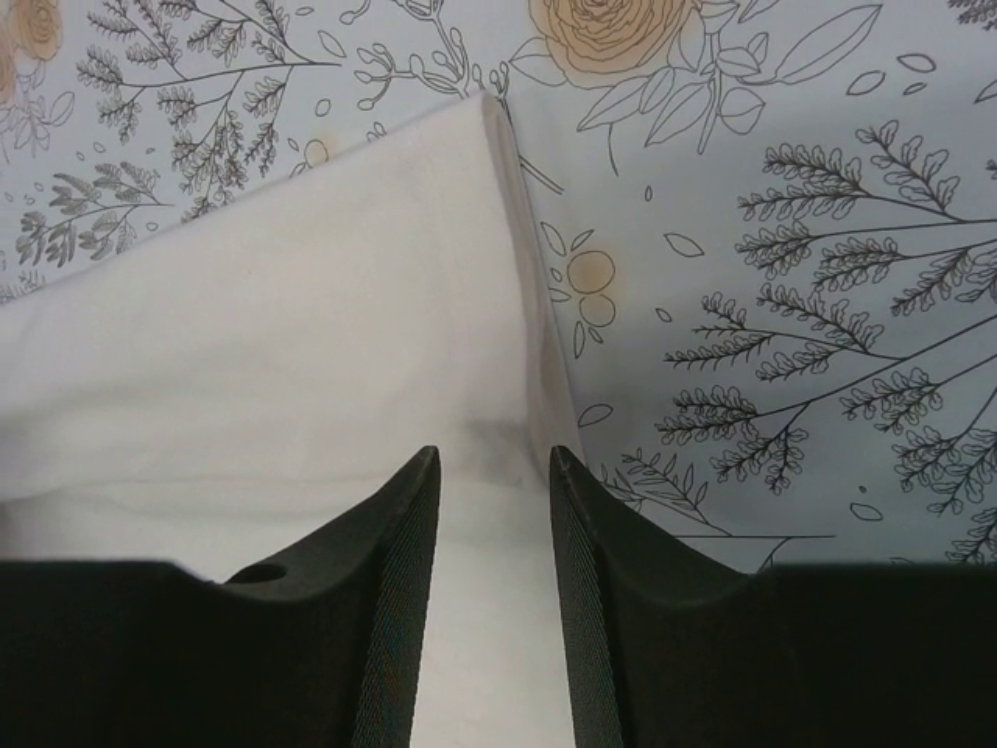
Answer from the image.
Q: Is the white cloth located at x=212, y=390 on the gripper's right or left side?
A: Left
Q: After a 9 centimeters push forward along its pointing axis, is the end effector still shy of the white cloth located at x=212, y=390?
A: No
